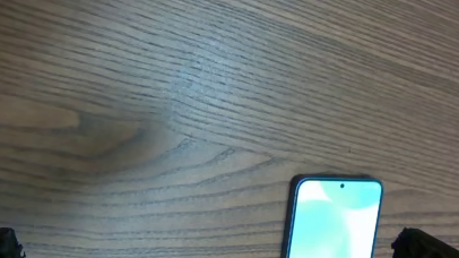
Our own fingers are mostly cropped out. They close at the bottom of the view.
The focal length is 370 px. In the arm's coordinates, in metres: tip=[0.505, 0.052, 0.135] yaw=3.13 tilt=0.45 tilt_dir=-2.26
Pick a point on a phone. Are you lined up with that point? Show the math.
Phone: pixel (326, 248)
Where the gripper would land: (130, 149)
Offset right in the image ≈ 0.140 m
Offset up in the image ≈ -0.078 m
Image right, in the arm's axes = (cos(yaw), sin(yaw)) = (cos(3.13), sin(3.13)) = (-1.000, 0.012)
Image up, in the arm's axes = (-sin(yaw), cos(yaw)) = (-0.012, -1.000)
Move = offset right × image right + offset up × image up = 0.140 × (-1.000, 0.012) + (-0.078) × (-0.012, -1.000) = (-0.139, 0.080) m
Target = tip + move = (0.505, 0.052) + (-0.139, 0.080) = (0.366, 0.132) m
Distance to move = √((-0.139)² + 0.080²) = 0.160 m
Lined up (within 0.02 m)? 0.160 ≥ 0.02, so no
